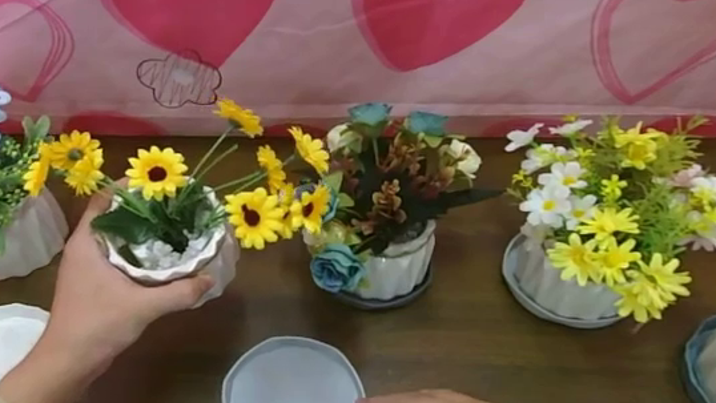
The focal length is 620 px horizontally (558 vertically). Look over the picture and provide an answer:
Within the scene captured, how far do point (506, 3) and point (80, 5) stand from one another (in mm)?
386

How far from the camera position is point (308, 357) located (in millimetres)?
506

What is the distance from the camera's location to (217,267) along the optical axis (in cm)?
41.4

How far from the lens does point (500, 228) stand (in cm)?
63.8

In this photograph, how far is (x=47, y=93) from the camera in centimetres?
60.5

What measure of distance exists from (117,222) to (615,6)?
47.9cm

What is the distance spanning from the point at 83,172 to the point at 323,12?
0.285 m

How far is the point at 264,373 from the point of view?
1.619 ft

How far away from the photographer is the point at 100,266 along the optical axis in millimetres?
377

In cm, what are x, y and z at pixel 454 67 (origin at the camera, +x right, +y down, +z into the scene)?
(9.4, -15.0, 63.4)

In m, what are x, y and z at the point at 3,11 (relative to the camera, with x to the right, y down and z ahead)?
(-0.331, -0.199, 0.521)

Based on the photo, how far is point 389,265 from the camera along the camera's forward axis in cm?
52.0

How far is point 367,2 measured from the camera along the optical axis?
0.548 meters

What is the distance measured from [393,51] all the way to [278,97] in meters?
0.128

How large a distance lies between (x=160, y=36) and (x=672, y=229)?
446 millimetres

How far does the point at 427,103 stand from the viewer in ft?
2.194

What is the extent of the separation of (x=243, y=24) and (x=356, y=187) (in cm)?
20.0

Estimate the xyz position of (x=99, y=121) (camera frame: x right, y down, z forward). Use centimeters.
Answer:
(-29.9, -10.2, 67.3)
